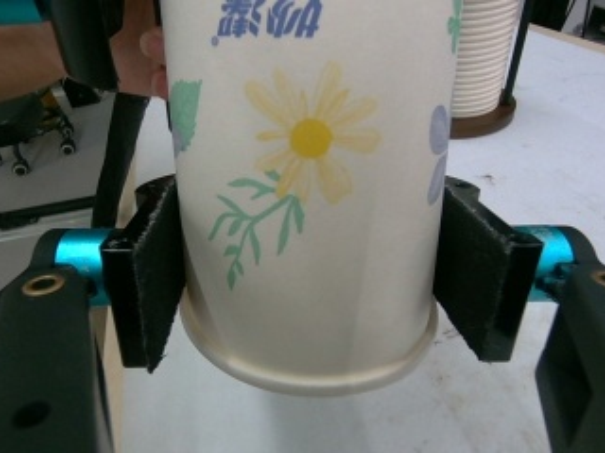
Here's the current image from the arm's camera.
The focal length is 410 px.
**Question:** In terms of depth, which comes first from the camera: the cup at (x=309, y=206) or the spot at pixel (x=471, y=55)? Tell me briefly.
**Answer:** The nearer one is the cup at (x=309, y=206).

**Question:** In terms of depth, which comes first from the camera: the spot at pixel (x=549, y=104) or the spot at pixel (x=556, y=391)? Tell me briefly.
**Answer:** The nearer one is the spot at pixel (x=556, y=391).

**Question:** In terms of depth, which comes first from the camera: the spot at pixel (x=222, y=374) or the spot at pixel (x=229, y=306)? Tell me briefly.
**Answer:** The nearer one is the spot at pixel (x=229, y=306).

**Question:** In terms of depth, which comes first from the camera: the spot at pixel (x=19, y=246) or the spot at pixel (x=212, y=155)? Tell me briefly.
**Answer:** The nearer one is the spot at pixel (x=212, y=155).

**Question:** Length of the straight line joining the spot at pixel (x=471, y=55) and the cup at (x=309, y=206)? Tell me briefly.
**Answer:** Somewhere around 30.3 centimeters.

